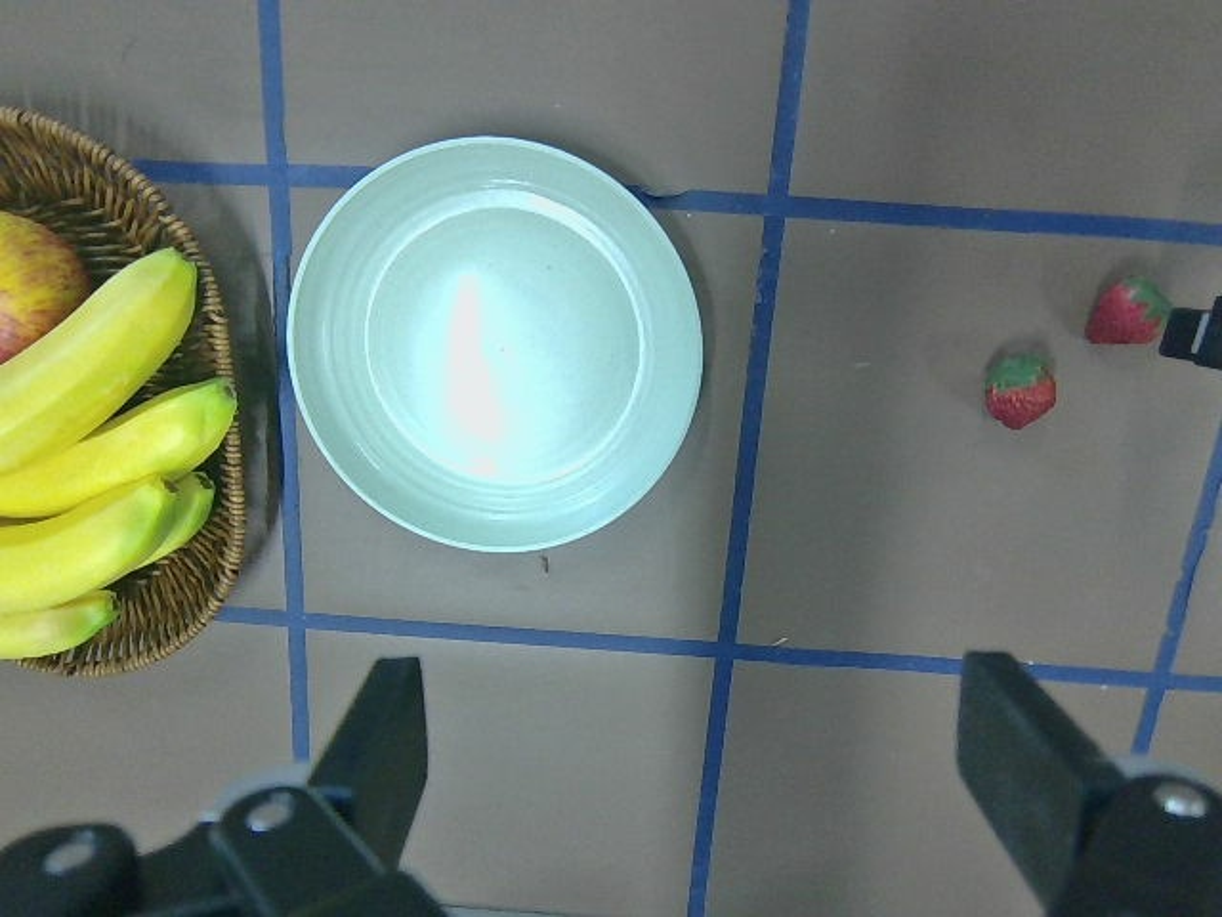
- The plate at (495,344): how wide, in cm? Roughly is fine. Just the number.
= 20
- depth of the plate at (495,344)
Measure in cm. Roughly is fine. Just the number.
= 44
